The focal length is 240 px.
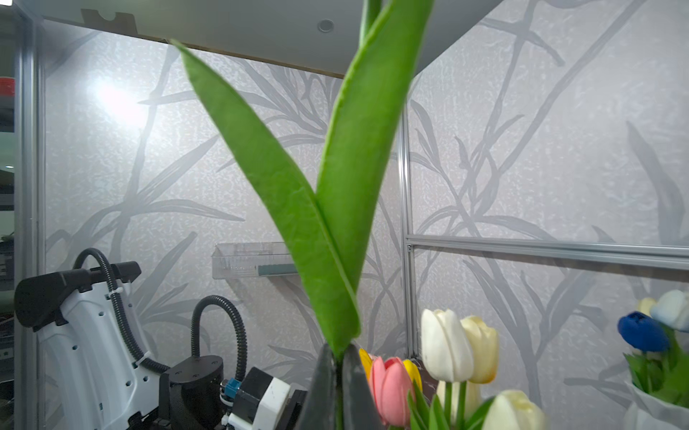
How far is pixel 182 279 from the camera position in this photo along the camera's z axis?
66.5cm

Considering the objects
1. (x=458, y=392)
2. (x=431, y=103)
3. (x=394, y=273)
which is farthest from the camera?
(x=394, y=273)

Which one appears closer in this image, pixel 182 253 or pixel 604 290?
pixel 604 290

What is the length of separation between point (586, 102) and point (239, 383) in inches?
27.83

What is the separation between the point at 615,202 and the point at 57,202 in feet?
3.833

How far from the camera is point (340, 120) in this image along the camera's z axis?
0.073m

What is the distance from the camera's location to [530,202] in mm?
548

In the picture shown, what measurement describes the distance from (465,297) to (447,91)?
1.926 ft

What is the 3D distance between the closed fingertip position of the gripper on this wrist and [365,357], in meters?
0.156

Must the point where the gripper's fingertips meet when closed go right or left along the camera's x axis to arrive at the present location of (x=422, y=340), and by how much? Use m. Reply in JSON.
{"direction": "right", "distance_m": 0.066}

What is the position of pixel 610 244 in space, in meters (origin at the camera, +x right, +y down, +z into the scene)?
(0.459, 0.043, 0.403)

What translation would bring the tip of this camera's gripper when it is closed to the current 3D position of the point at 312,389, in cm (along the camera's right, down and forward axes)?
(-0.5, -0.5, -2.6)

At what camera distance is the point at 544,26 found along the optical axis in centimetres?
51.2

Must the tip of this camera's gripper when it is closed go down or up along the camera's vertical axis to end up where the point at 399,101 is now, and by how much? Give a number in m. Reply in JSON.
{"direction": "up", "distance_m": 0.082}

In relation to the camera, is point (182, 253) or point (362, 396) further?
point (182, 253)

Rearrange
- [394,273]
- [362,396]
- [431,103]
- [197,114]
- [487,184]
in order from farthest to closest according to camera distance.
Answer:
[394,273]
[431,103]
[197,114]
[487,184]
[362,396]

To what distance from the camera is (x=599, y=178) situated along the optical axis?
443 mm

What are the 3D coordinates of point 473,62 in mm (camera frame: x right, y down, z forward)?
(379, -398, 663)

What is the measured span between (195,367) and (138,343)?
4.12 inches

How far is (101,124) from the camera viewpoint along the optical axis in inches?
24.13

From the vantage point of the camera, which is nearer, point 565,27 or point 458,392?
point 458,392

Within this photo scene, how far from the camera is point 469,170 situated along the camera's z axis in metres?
0.686

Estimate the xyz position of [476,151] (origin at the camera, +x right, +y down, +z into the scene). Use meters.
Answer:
(0.388, -0.169, 0.667)

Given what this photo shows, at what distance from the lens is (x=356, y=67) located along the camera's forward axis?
69 mm

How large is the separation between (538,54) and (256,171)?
0.721 m

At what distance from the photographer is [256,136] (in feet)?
0.242

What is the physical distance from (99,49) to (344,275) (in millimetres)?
911
